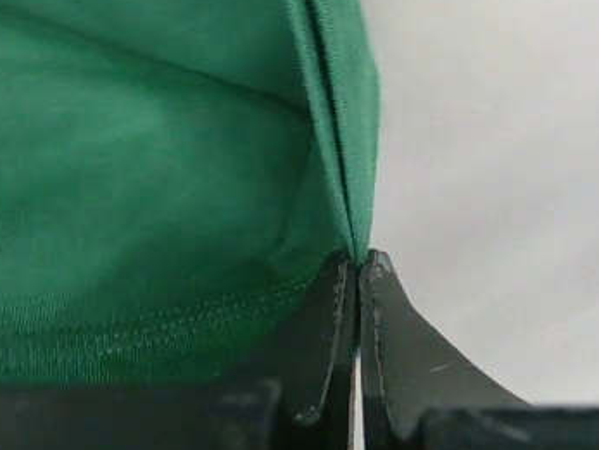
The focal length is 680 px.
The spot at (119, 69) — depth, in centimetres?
approx. 15.8cm
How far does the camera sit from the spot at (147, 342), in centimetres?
approx. 17.9cm
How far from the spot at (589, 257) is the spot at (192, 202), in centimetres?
approx. 14.1cm
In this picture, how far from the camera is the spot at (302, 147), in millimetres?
approx. 170mm
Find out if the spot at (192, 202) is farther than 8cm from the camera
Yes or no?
yes
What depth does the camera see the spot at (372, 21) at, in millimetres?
approx. 156mm
